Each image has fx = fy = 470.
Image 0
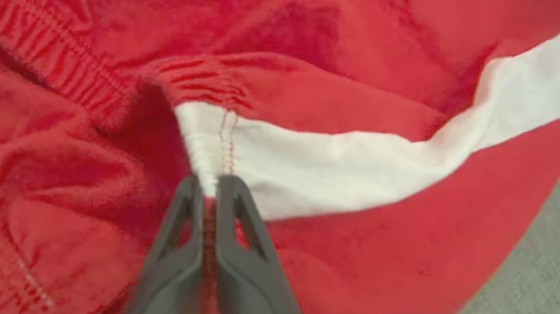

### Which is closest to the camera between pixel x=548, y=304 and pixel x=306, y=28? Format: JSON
{"answer": "pixel x=306, y=28"}

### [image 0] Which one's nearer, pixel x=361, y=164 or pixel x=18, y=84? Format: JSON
{"answer": "pixel x=18, y=84"}

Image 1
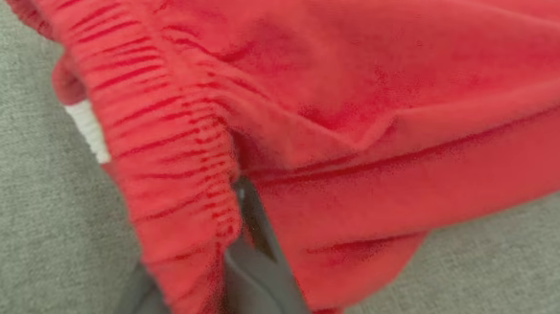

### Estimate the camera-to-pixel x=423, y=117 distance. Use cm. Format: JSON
{"answer_cm": 14.1}

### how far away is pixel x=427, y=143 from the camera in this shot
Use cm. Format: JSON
{"answer_cm": 14.4}

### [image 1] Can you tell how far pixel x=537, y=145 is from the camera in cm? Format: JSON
{"answer_cm": 17.1}

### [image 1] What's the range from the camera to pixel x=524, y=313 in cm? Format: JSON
{"answer_cm": 15.1}

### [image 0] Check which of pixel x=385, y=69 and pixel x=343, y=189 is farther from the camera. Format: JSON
{"answer": "pixel x=385, y=69"}

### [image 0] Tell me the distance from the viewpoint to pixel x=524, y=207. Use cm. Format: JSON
{"answer_cm": 19.2}

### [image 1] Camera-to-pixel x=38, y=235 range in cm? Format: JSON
{"answer_cm": 11.4}

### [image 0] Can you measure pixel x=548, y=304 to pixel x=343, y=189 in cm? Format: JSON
{"answer_cm": 9.9}

